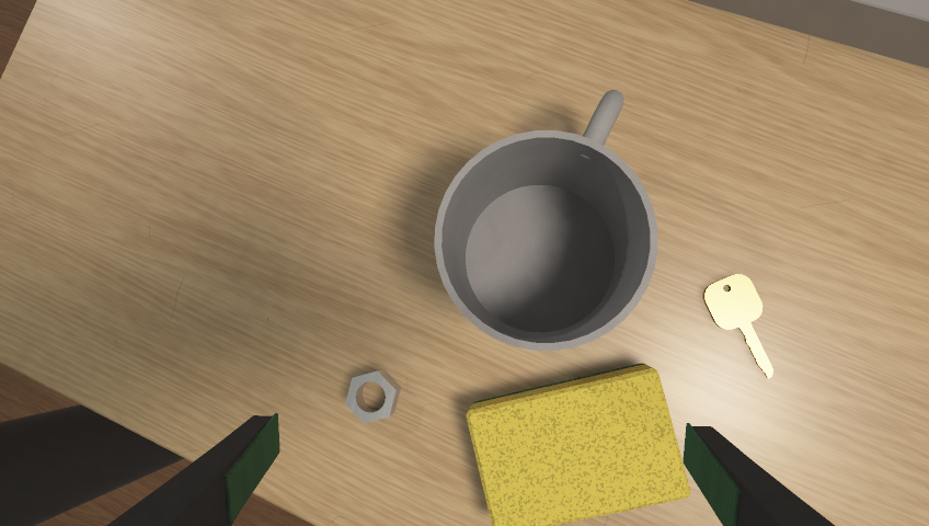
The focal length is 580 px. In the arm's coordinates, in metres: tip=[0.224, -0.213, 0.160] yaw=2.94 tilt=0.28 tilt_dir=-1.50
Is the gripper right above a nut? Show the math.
Nut: at (359, 402)
Spot straight below the gripper: (509, 352)
Gap right in the picture: about -0.083 m
Gap up in the picture: about -0.029 m
Picture right, in the arm's axes = (cos(yaw), sin(yaw)) = (cos(2.94), sin(2.94)) = (-0.980, 0.200)
Picture up, in the arm's axes = (-sin(yaw), cos(yaw)) = (-0.200, -0.980)
Move = gap right * picture right + gap up * picture up = -0.083 * (-0.980, 0.200) + (-0.029) * (-0.200, -0.980) = (0.087, 0.012) m
Target = tip + move = (0.224, -0.213) + (0.087, 0.012) = (0.311, -0.201) m
Distance to move = sqrt(0.087^2 + 0.012^2) = 0.088 m
Lined up (within 0.02 m)? 0.088 >= 0.02, so no
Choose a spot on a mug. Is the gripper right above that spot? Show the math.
Mug: at (548, 237)
Spot straight below the gripper: (509, 352)
Gap right in the picture: about 0.021 m
Gap up in the picture: about 0.064 m
Picture right, in the arm's axes = (cos(yaw), sin(yaw)) = (cos(2.94), sin(2.94)) = (-0.980, 0.200)
Picture up, in the arm's axes = (-sin(yaw), cos(yaw)) = (-0.200, -0.980)
Move = gap right * picture right + gap up * picture up = 0.021 * (-0.980, 0.200) + 0.064 * (-0.200, -0.980) = (-0.033, -0.059) m
Target = tip + move = (0.224, -0.213) + (-0.033, -0.059) = (0.191, -0.272) m
Distance to move = sqrt((-0.033)^2 + (-0.059)^2) = 0.068 m
Lined up (within 0.02 m)? 0.068 >= 0.02, so no
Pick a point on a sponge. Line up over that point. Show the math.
Sponge: at (577, 448)
Spot straight below the gripper: (509, 352)
Gap right in the picture: about 0.035 m
Gap up in the picture: about -0.044 m
Picture right, in the arm's axes = (cos(yaw), sin(yaw)) = (cos(2.94), sin(2.94)) = (-0.980, 0.200)
Picture up, in the arm's axes = (-sin(yaw), cos(yaw)) = (-0.200, -0.980)
Move = gap right * picture right + gap up * picture up = 0.035 * (-0.980, 0.200) + (-0.044) * (-0.200, -0.980) = (-0.026, 0.050) m
Target = tip + move = (0.224, -0.213) + (-0.026, 0.050) = (0.198, -0.163) m
Distance to move = sqrt((-0.026)^2 + 0.050^2) = 0.056 m
Lined up before the move (within 0.02 m)? 0.056 >= 0.02, so no
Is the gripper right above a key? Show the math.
Key: at (737, 312)
Spot straight below the gripper: (509, 352)
Gap right in the picture: about 0.121 m
Gap up in the picture: about 0.025 m
Picture right, in the arm's axes = (cos(yaw), sin(yaw)) = (cos(2.94), sin(2.94)) = (-0.980, 0.200)
Picture up, in the arm's axes = (-sin(yaw), cos(yaw)) = (-0.200, -0.980)
Move = gap right * picture right + gap up * picture up = 0.121 * (-0.980, 0.200) + 0.025 * (-0.200, -0.980) = (-0.124, 0.000) m
Target = tip + move = (0.224, -0.213) + (-0.124, 0.000) = (0.100, -0.213) m
Distance to move = sqrt((-0.124)^2 + 0.000^2) = 0.124 m
Lined up (within 0.02 m)? 0.124 >= 0.02, so no
